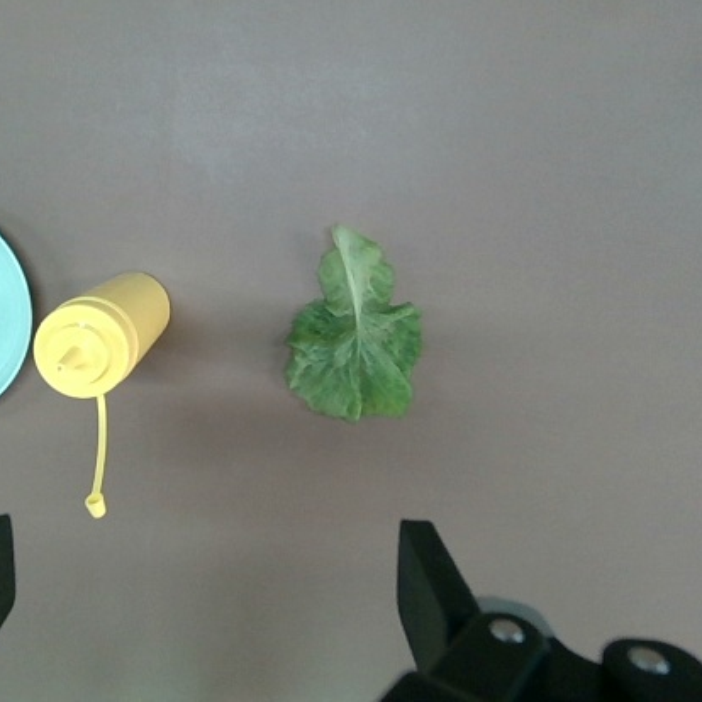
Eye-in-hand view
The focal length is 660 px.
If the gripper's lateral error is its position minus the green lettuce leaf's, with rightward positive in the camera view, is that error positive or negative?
Negative
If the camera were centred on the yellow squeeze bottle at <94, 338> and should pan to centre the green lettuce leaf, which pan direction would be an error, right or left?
Left
